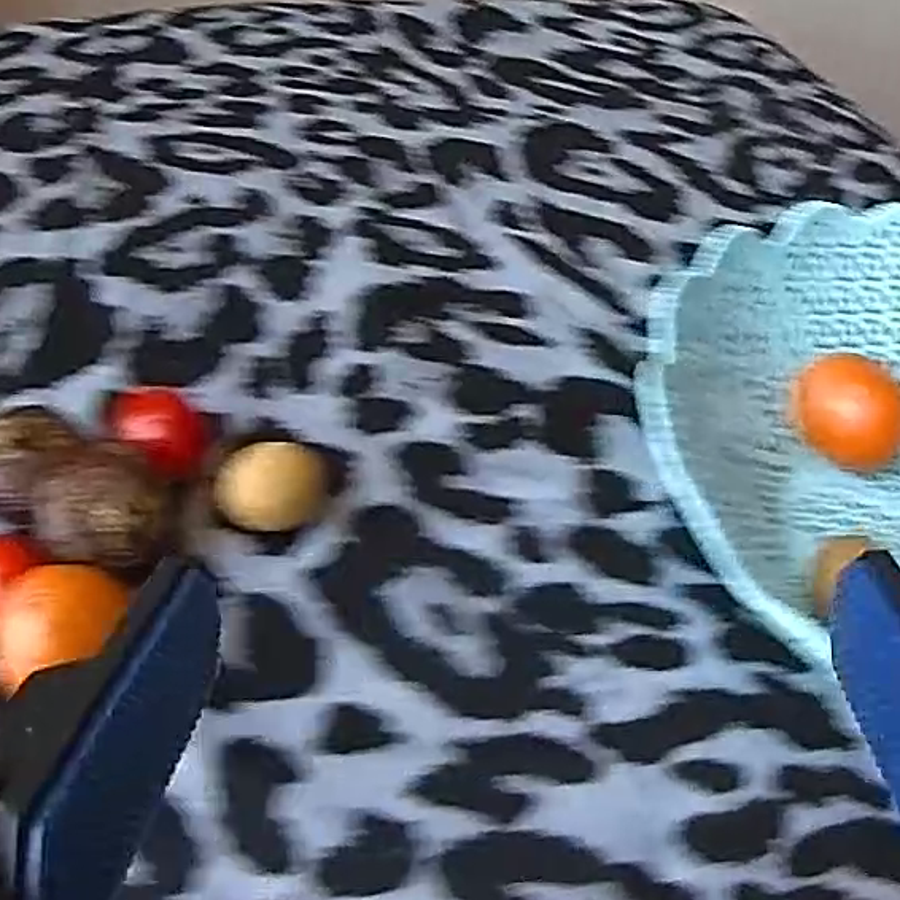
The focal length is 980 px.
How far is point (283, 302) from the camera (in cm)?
35.1
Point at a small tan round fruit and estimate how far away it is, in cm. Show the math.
Pixel: (274, 490)
Edges: (213, 487), (328, 487)
Size in the image = 328 - 213 = 115 px
True size ≈ 3.3 cm
Depth = focal length × true size / size in the image = 980 × 3.3 / 115 = 28.1 cm
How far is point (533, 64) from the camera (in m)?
0.54
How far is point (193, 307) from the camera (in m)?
0.34
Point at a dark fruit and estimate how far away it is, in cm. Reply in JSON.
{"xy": [18, 447], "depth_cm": 26.0}
